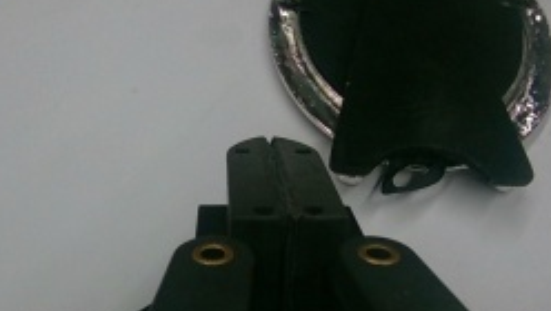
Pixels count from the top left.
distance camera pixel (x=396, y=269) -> About 7.3 cm.
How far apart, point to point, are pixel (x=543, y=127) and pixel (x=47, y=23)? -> About 24.3 cm.
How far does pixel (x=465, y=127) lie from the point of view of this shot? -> About 19.3 cm.
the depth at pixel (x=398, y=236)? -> About 17.9 cm.
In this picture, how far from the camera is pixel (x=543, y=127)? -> About 21.8 cm.
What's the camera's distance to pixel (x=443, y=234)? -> About 18.1 cm.
